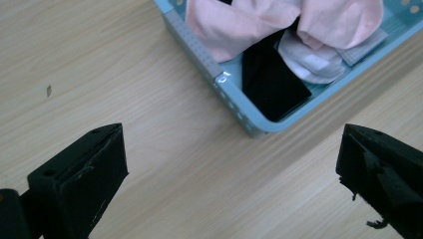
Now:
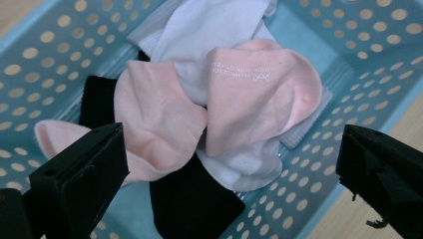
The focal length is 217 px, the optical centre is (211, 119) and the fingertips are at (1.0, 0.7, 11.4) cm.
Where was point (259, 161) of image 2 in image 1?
[327, 62]
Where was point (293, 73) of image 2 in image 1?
out of view
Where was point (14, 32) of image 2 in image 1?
out of view
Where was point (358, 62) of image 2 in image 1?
[409, 18]
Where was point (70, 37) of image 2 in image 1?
out of view
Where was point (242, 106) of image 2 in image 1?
[328, 2]
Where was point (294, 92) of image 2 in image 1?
[361, 17]
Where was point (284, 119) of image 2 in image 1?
[351, 32]
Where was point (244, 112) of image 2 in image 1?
[329, 6]
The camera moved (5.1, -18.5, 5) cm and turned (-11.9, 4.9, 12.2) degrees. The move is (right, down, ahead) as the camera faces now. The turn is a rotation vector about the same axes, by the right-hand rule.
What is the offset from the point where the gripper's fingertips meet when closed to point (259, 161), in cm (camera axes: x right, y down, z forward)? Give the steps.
Match in image 1: (327, 62)
Lens distortion: small
Without the rotation = (327, 62) rotated by (11.9, -4.9, -12.2) degrees = (293, -9)
Parallax in y = -9 - 161 = -170 px
Pixels from centre = -9 - 119 = -128 px
Depth = (focal length · move down - pixels from centre · move ahead) / parallax = (217 · (-18.5) - (-128) · 5) / (-170) = (-4014.5 - (-640)) / (-170) = -3374.5 / (-170) = 19.9 cm
Right of the camera = (x - centre x) · depth / focal length = (259 - 211) · 19.9 / 217 = 4.4 cm
Down from the camera = (y - centre y) · depth / focal length = (161 - 119) · 19.9 / 217 = 3.9 cm
Offset = (right, down, depth) - fingertips = (4.4, 3.9, 19.9) - (1.0, 0.7, 11.4) = (3.4, 3.2, 8.5) cm
Between the fingers? no
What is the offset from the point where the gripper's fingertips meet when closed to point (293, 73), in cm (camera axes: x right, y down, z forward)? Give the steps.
Match in image 1: out of view, so can't triangulate
Depth ≈ 17.0 cm
Right of the camera = (x - centre x) · depth / focal length = (293 - 211) · 17.0 / 217 = 6.4 cm
Down from the camera = (y - centre y) · depth / focal length = (73 - 119) · 17.0 / 217 = -3.6 cm
Offset = (right, down, depth) - fingertips = (6.4, -3.6, 17.0) - (1.0, 0.7, 11.4) = (5.4, -4.3, 5.6) cm
Between the fingers? no
